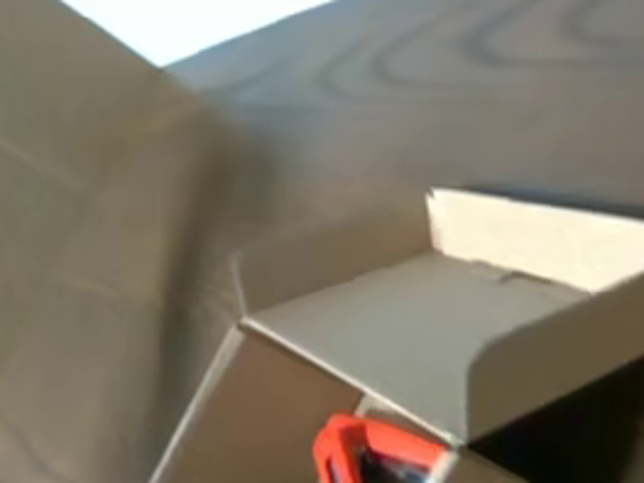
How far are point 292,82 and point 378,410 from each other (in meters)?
0.43

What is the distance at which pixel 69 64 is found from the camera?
114.2 centimetres

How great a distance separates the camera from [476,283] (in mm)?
431

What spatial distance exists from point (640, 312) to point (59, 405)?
732mm

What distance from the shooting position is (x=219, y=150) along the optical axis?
2.854ft

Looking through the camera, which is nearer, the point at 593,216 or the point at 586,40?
the point at 593,216

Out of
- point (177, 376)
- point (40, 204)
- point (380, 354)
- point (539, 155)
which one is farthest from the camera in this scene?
point (40, 204)

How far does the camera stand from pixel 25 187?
3.660 feet

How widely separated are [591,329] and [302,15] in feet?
2.13

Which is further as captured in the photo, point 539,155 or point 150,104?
point 150,104

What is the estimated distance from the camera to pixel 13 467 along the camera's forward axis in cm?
91.4

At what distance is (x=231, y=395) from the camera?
43.3 centimetres

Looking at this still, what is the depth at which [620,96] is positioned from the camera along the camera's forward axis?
44.0cm

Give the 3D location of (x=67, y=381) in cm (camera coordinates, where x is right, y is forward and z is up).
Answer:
(-28.7, 89.9, -15.9)

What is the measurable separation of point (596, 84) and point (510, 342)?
0.806ft

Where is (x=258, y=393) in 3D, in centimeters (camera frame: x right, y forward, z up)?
(-3.5, 44.0, -8.5)

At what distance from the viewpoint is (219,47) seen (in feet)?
3.39
